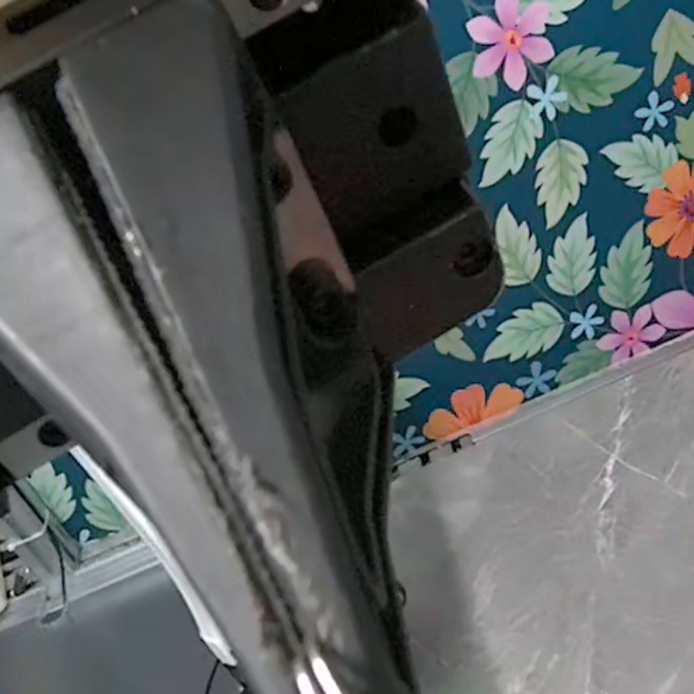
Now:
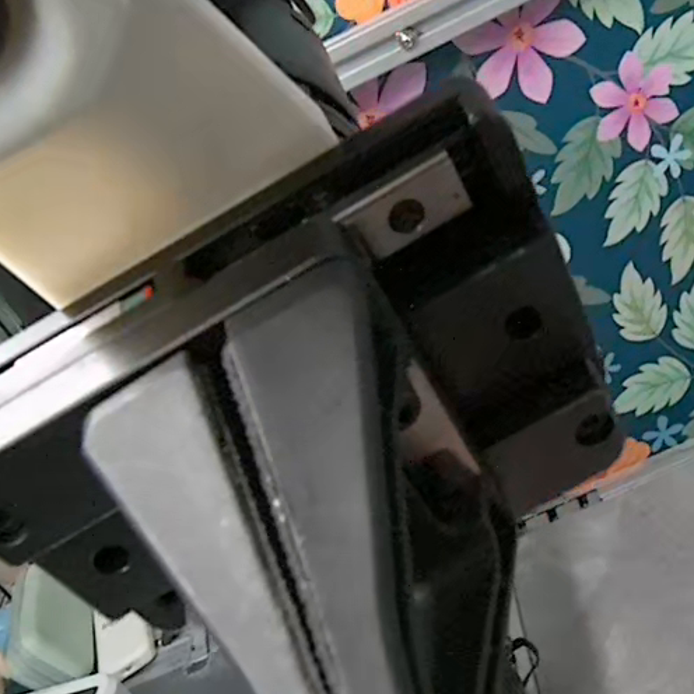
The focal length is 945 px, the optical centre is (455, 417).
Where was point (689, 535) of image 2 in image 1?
[556, 476]
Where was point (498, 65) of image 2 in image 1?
out of view
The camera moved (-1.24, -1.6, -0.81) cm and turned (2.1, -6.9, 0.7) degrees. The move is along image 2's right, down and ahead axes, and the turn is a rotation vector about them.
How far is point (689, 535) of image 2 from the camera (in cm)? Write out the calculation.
Match in image 1: (556, 476)
Lens distortion: small, but non-square pixels can throw off triangulation
Depth by eye ~ 73.4 cm
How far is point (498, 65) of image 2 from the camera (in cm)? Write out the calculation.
Match in image 1: out of view, so can't triangulate
Depth by eye ~ 68.9 cm
